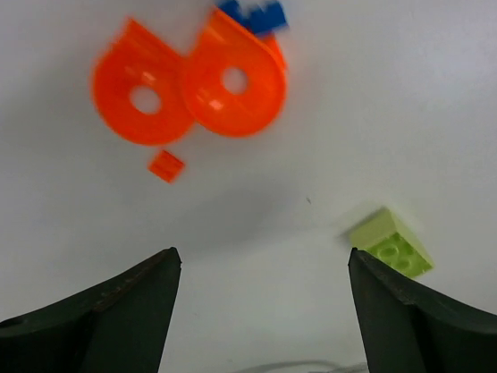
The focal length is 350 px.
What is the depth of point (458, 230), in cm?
23.5
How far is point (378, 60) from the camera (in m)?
0.17
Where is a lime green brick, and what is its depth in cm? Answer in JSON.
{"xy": [392, 242], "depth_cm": 21.3}
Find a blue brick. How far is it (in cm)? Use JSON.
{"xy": [253, 14], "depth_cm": 15.1}
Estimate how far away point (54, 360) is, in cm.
6.7
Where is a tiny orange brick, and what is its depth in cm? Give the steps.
Pixel: (166, 164)
Opposite edges: (154, 157), (178, 175)
Size in the image = √((178 − 154)² + (175 − 157)²) = 30 px
Physical size ≈ 1.7 cm
Depth = focal length × physical size / size in the image = 350 × 1.7 / 30 = 19.8 cm
